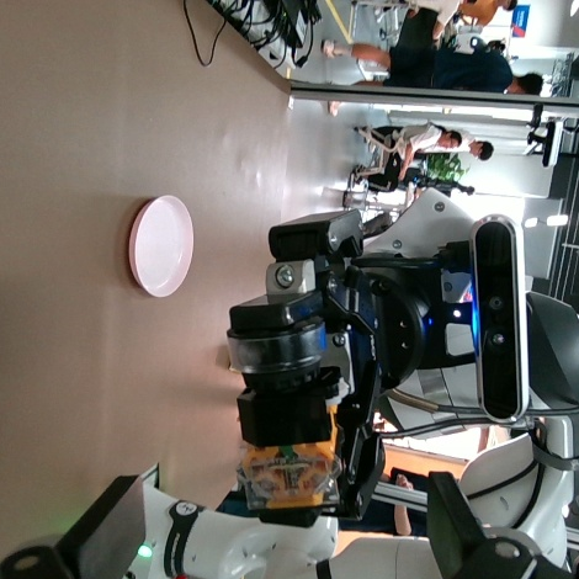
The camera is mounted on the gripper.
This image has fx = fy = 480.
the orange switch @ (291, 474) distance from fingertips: 0.7 in.
